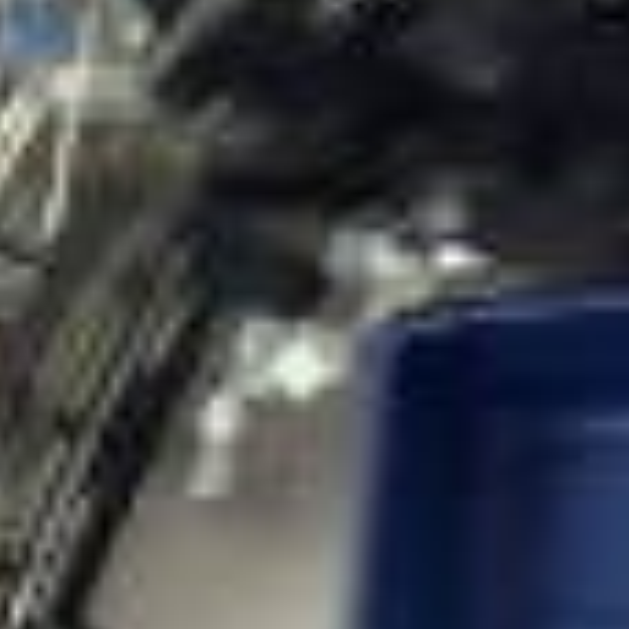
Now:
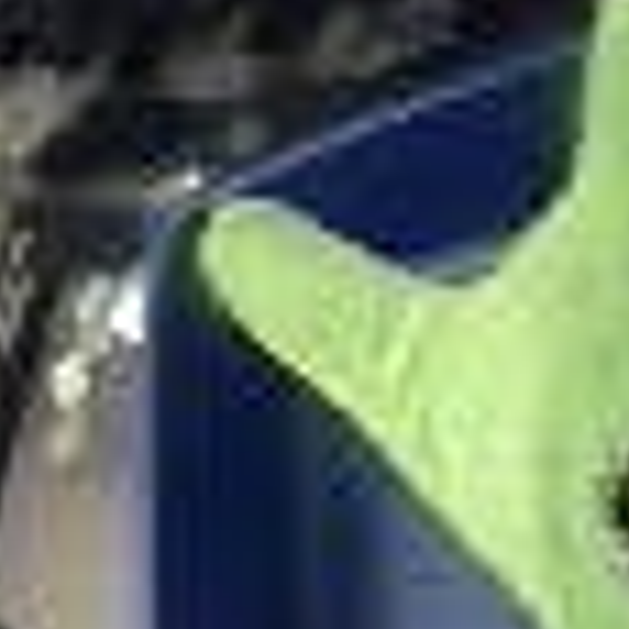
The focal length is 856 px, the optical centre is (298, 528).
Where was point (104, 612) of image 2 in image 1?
out of view
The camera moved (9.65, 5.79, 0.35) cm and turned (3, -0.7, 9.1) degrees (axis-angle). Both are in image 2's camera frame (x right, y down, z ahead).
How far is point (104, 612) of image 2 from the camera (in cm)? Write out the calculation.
Same point in image 1: out of view, so can't triangulate
Estimated depth ≈ 48.0 cm
